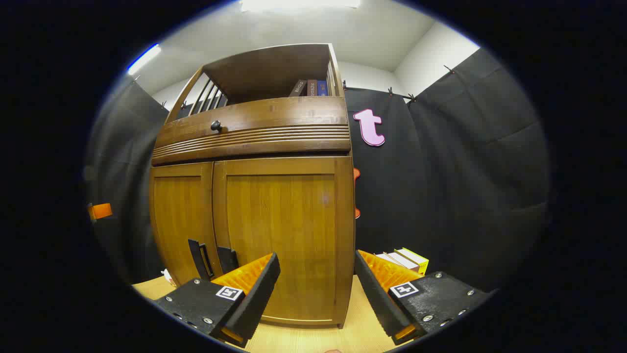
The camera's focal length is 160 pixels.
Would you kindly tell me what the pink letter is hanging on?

The dark curtain.

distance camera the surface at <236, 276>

8.7 cm.

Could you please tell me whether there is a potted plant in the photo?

No, there isn't.

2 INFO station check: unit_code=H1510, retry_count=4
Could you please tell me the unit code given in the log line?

The unit code in the log line is H1510.

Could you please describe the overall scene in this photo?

A brown wooden cabinet with two doors, a drawer and an open upper section stands in front of dark curtains. Two gripper fingers with orange and black parts reach in from the bottom of the view, and bright ceiling lights are visible above.

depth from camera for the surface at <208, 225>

27.6 cm.

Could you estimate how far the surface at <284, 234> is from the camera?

27.5 cm.

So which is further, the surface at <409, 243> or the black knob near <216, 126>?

The surface at <409, 243>.

